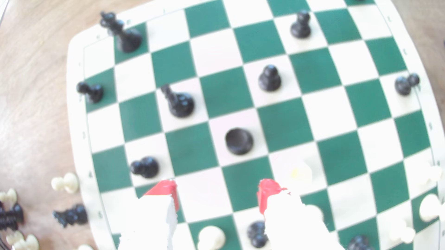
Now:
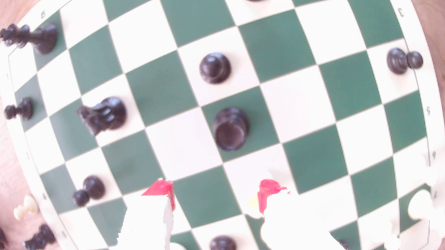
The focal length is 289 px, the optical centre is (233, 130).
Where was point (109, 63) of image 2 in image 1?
[186, 68]
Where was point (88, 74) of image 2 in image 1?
[165, 74]
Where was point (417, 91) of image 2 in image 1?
[420, 110]
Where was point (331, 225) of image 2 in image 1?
[352, 219]
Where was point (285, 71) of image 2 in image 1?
[319, 88]
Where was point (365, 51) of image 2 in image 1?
[378, 78]
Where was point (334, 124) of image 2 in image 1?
[356, 130]
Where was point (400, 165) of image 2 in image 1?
[410, 169]
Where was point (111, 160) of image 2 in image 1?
[172, 144]
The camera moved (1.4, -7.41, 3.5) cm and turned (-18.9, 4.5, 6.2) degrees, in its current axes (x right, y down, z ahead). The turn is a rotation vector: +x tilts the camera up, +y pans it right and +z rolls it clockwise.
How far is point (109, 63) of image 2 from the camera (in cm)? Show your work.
In image 1: (186, 68)
Lens distortion: too large to triangulate
Estimated depth ≈ 16.2 cm
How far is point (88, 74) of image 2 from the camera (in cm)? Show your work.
In image 1: (165, 74)
Lens distortion: too large to triangulate
Estimated depth ≈ 16.4 cm
